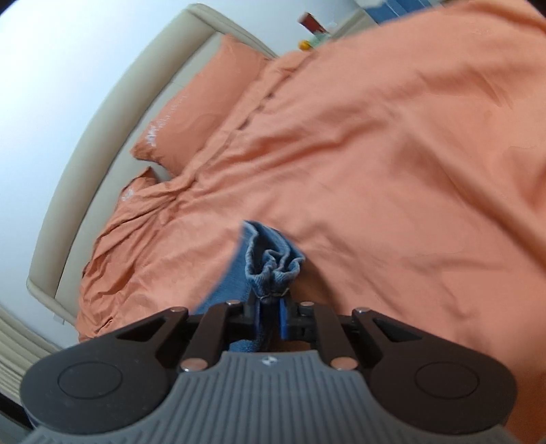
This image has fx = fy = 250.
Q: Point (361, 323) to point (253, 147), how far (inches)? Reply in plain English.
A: It's about 15.2in.
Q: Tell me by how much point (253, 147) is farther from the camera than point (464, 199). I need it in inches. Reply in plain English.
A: Something like 12.1in.
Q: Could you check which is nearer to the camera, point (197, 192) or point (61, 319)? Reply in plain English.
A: That would be point (197, 192).
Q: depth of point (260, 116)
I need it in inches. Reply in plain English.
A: I'd say 22.6in.
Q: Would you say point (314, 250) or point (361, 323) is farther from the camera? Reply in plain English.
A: I think point (314, 250).
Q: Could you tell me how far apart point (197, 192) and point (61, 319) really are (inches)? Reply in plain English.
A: Just about 64.8in.
